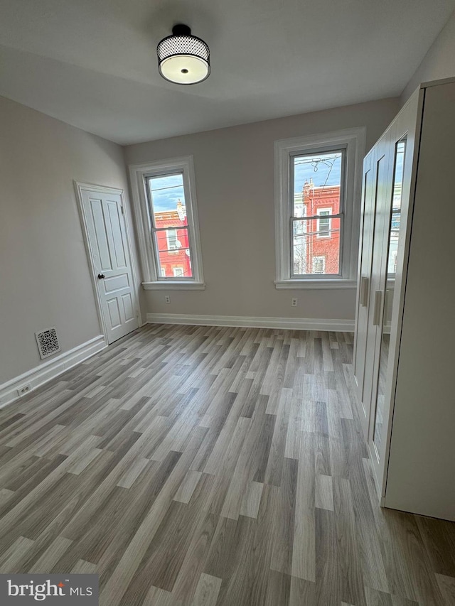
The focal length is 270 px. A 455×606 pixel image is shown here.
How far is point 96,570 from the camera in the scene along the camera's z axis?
1.21 metres

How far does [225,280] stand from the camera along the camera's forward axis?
4.13 meters

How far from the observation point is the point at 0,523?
4.77ft

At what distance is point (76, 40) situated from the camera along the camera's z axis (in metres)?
1.85

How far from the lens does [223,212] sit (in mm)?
3871

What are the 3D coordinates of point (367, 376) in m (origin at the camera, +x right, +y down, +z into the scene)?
(0.95, 0.50, 1.83)

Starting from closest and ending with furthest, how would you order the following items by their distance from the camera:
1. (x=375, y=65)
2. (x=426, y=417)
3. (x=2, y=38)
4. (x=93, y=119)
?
(x=426, y=417), (x=2, y=38), (x=375, y=65), (x=93, y=119)

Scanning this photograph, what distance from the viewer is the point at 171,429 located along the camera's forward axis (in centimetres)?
208

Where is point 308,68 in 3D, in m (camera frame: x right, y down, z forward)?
(0.70, -2.05, 2.36)

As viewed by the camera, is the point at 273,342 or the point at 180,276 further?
the point at 180,276

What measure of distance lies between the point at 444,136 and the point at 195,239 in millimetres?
3381

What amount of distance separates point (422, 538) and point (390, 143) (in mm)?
1880

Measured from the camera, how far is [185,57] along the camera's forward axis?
182 cm

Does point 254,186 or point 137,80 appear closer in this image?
point 137,80

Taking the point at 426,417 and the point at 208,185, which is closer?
the point at 426,417

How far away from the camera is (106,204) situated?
3777 millimetres

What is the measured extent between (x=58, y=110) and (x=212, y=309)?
3.01 meters

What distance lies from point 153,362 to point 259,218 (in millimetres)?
2374

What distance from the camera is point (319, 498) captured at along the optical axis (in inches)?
58.2

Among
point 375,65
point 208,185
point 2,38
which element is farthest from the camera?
point 208,185

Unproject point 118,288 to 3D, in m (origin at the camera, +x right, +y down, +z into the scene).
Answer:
(-1.62, -0.22, 4.01)

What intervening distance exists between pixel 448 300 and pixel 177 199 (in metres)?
3.80

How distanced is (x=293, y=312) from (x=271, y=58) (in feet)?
9.26
